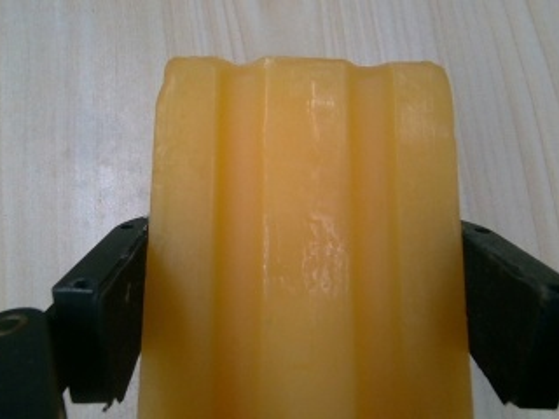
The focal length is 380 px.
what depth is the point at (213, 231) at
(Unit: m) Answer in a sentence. The z-distance from the camera to the point at (213, 231) is 0.080 metres.
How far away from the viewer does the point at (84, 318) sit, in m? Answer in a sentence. The point at (84, 318) has a depth from the camera of 0.062 metres.
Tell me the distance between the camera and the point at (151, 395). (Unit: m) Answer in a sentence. From where the picture was taken, the point at (151, 395) is about 0.075 metres away.
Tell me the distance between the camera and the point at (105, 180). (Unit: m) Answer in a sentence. From the lens, the point at (105, 180) is about 0.174 metres away.
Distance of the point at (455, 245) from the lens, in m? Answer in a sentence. The scene depth at the point at (455, 245) is 0.083 metres.
